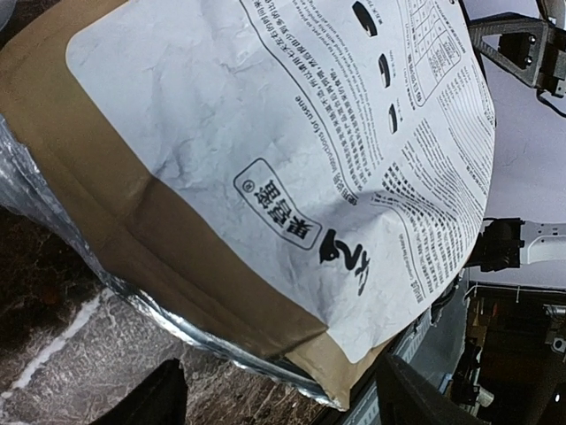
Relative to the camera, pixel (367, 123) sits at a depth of 0.13 metres.
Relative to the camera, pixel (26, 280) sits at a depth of 0.10 metres.
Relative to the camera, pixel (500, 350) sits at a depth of 3.36 metres.
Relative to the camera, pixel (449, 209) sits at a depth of 0.17 metres.
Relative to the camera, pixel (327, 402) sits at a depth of 0.15 metres.
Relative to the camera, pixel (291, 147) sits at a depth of 0.11 metres.
